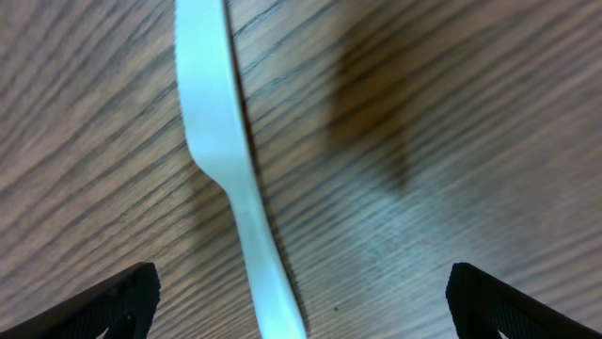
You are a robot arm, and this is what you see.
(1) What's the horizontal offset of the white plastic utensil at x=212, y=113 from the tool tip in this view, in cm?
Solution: Left: 3.1 cm.
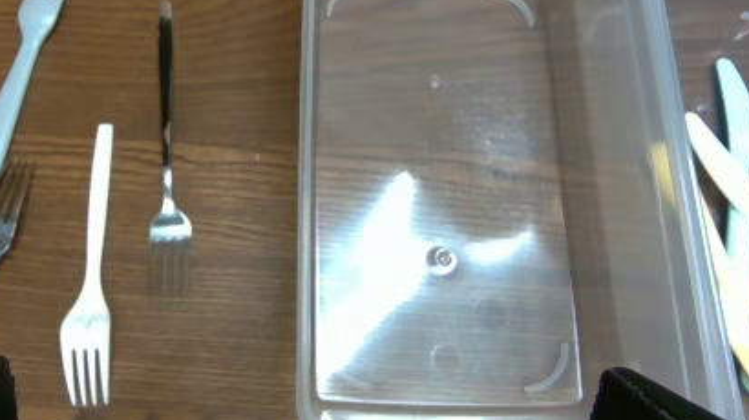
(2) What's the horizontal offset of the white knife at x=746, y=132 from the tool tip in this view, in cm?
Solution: Right: 29.2 cm.
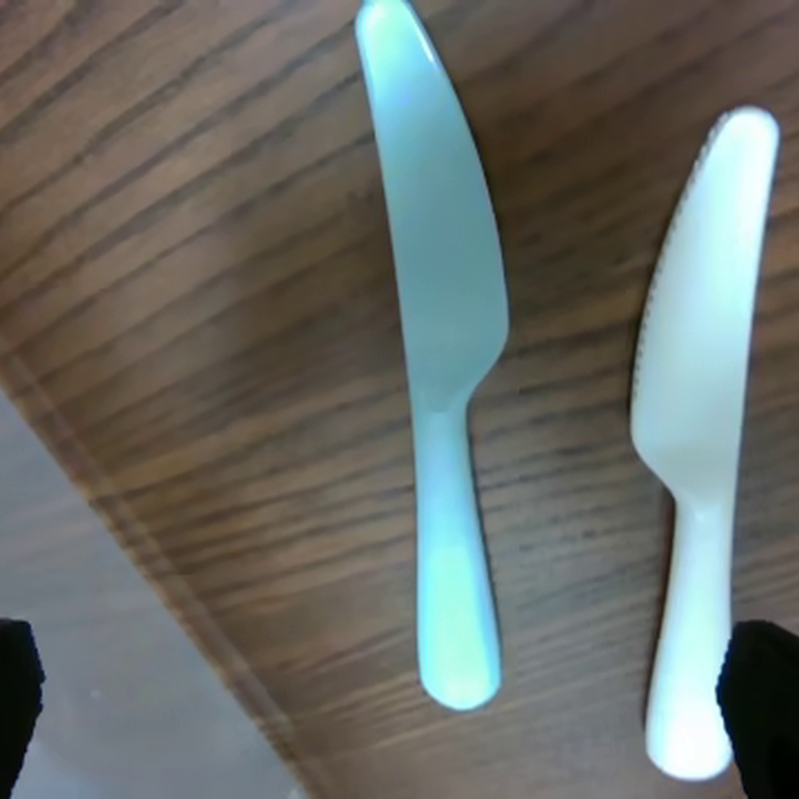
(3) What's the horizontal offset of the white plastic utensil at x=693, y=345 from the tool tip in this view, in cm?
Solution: Right: 6.8 cm.
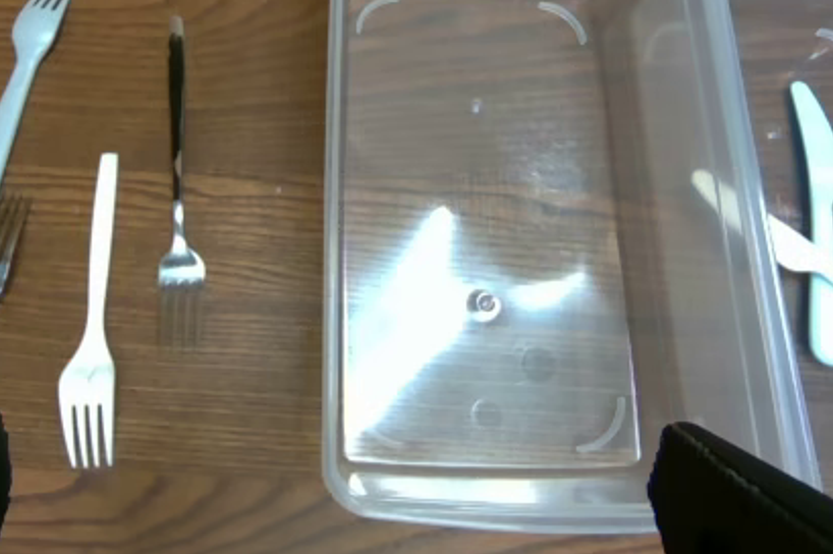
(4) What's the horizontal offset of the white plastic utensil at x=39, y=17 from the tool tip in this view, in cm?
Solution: Left: 17.8 cm.
